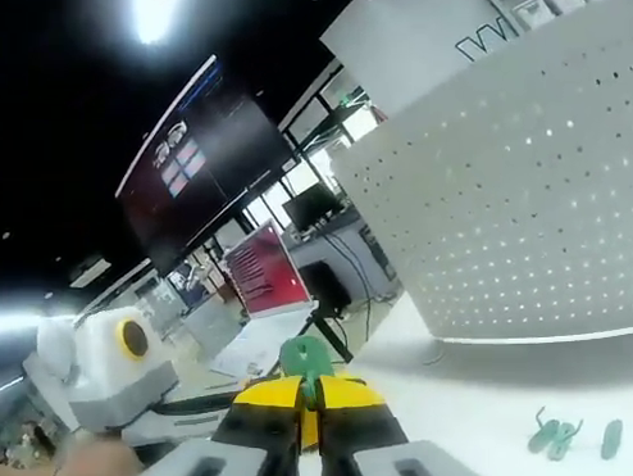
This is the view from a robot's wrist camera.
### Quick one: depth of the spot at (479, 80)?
19.2 cm

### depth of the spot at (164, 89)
200.0 cm

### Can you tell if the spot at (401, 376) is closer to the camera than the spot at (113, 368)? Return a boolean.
False

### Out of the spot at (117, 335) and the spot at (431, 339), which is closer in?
The spot at (117, 335)

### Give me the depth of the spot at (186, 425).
10.5 cm

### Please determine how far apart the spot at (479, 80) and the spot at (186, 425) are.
34.8 cm

